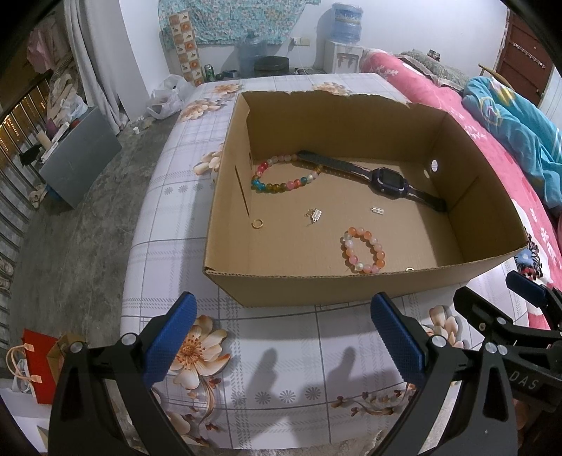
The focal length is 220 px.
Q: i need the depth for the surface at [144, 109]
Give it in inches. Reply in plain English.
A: 48.0 inches or so.
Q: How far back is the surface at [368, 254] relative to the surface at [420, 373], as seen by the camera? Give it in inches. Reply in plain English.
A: About 6.9 inches further away.
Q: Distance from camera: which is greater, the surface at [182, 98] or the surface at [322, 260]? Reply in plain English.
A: The surface at [182, 98] is deeper.
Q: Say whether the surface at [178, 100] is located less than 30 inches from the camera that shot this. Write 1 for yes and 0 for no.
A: 0
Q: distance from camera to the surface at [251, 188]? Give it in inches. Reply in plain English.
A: 10.9 inches from the camera.
